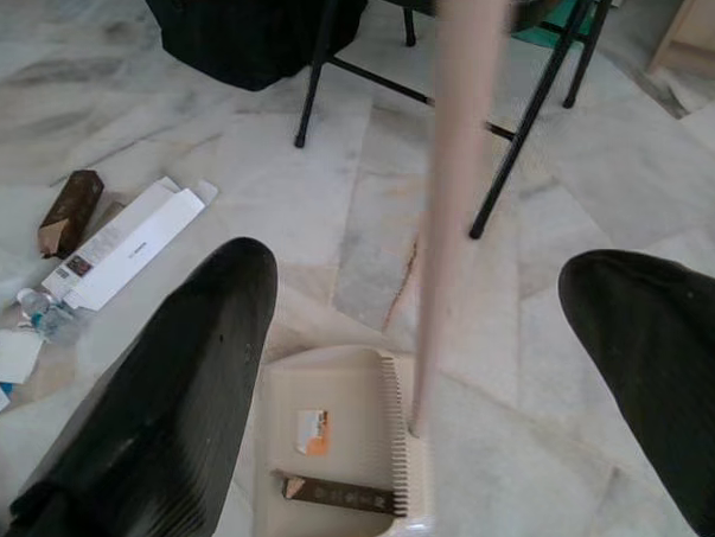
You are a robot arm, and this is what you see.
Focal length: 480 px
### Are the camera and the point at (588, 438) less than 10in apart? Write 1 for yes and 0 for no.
0

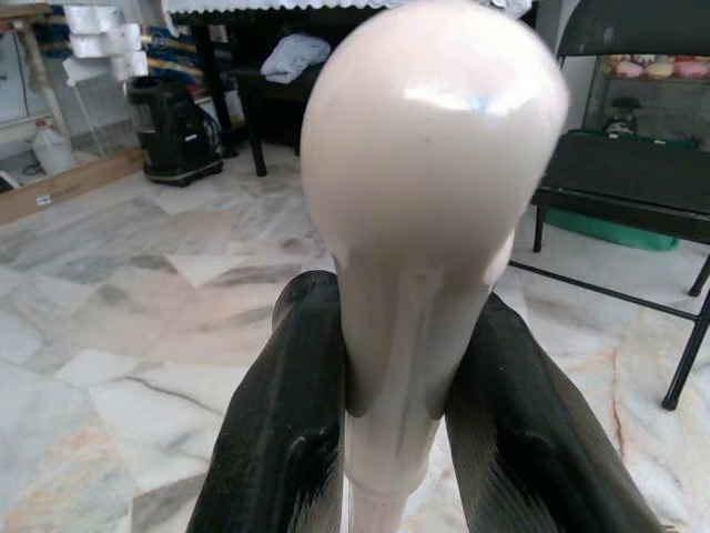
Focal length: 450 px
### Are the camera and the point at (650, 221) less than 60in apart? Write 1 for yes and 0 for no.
1

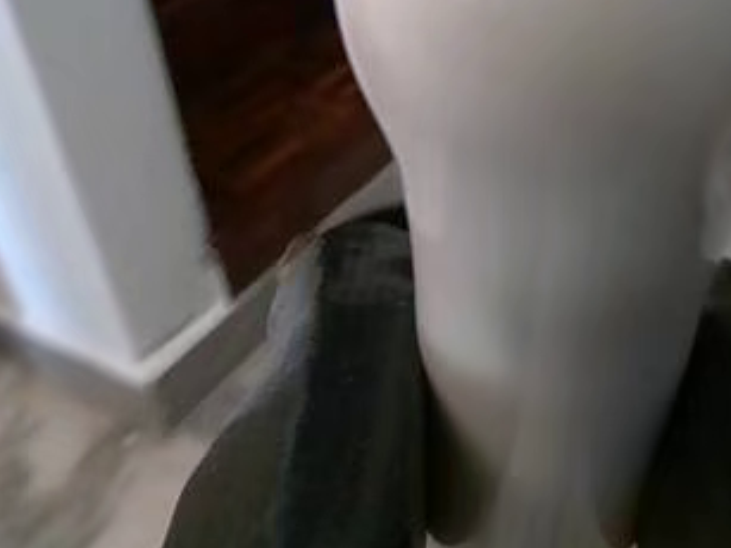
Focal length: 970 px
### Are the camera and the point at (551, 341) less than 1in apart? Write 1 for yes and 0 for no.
0

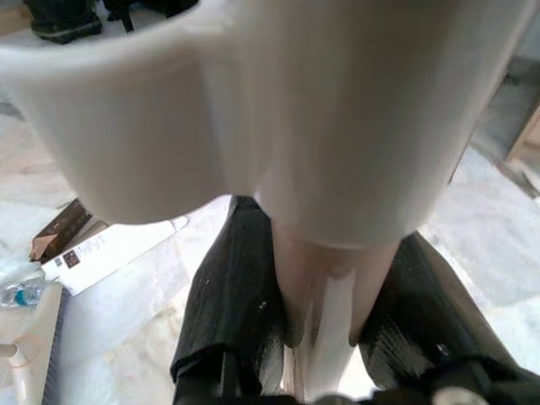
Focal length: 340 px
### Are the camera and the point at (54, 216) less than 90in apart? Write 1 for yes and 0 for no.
1

